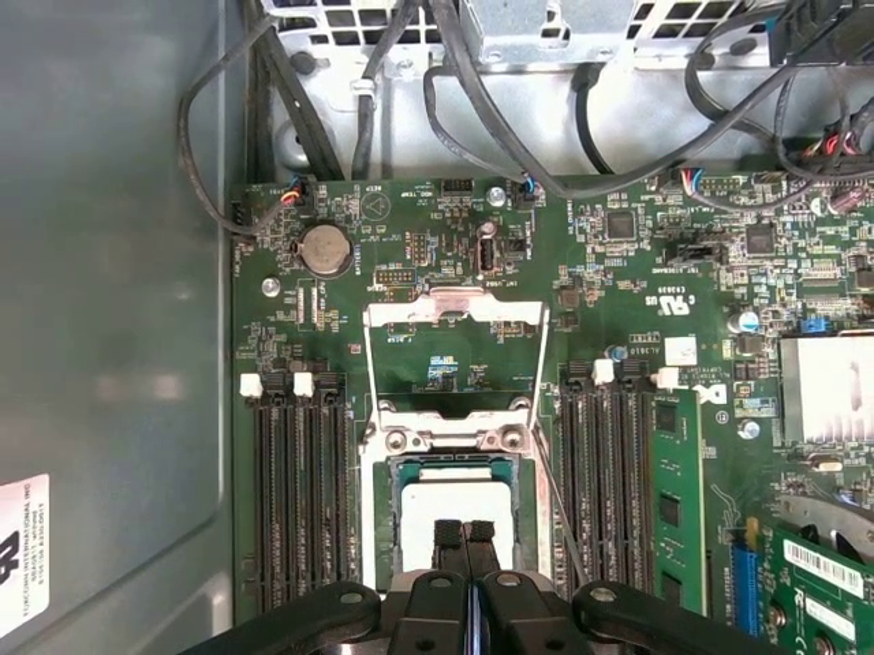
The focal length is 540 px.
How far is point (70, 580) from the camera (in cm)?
12.7
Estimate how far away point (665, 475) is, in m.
0.204
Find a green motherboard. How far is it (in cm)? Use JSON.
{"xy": [642, 333], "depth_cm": 22.3}
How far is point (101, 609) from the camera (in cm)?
13.8
